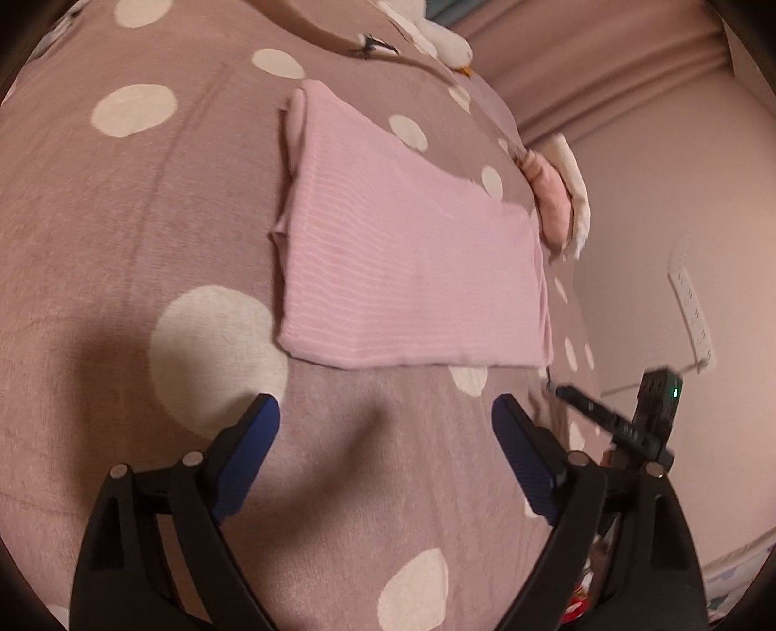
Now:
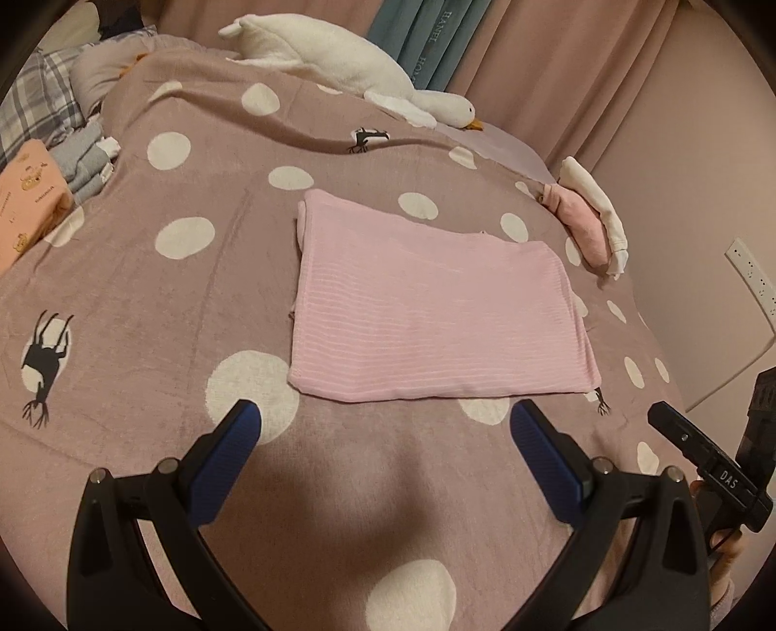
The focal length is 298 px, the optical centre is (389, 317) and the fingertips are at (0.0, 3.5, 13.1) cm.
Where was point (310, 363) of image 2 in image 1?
[310, 316]
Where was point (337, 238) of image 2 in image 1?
[346, 144]
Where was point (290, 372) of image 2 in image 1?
[282, 329]
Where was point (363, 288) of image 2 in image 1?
[371, 216]
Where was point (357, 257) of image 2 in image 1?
[367, 175]
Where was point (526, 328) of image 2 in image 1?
[506, 294]
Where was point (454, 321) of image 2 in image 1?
[452, 274]
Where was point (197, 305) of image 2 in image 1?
[136, 206]
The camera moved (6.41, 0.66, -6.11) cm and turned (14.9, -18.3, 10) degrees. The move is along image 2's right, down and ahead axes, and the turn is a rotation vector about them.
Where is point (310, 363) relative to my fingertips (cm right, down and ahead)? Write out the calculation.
Same point in image 1: (310, 316)
Lens distortion: small
Without the rotation = (310, 316) rotated by (-14.9, 18.3, -10) degrees = (414, 400)
Parallax in x = 414 - 310 = 104 px
Pixels from centre = 414 - 389 = 25 px
Depth = (focal length · move right - pixels from centre · move ahead) / parallax = (298 · 6.41 - 25 · (-6.11)) / 104 = (1910.18 - (-152.75)) / 104 = 2062.93 / 104 = 19.8 cm
Right of the camera ≈ -5.4 cm
Down from the camera ≈ 3.1 cm
Offset = (right, down, depth) - fingertips = (-5.4, 3.1, 19.8) - (0.0, 3.5, 13.1) = (-5.4, -0.4, 6.7) cm
Between the fingers? no
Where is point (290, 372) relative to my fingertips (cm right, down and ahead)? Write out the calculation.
Same point in image 1: (282, 329)
Lens distortion: small
Without the rotation = (282, 329) rotated by (-14.9, 18.3, -10) degrees = (389, 417)
Parallax in x = 389 - 290 = 99 px
Pixels from centre = 389 - 389 = 0 px
Depth = (focal length · move right - pixels from centre · move ahead) / parallax = (298 · 6.41 - 0 · (-6.11)) / 99 = (1910.18 - 0) / 99 = 1910.18 / 99 = 19.3 cm
Right of the camera ≈ -6.8 cm
Down from the camera ≈ 3.7 cm
Offset = (right, down, depth) - fingertips = (-6.8, 3.7, 19.3) - (0.0, 3.5, 13.1) = (-6.8, 0.2, 6.2) cm
Between the fingers? no
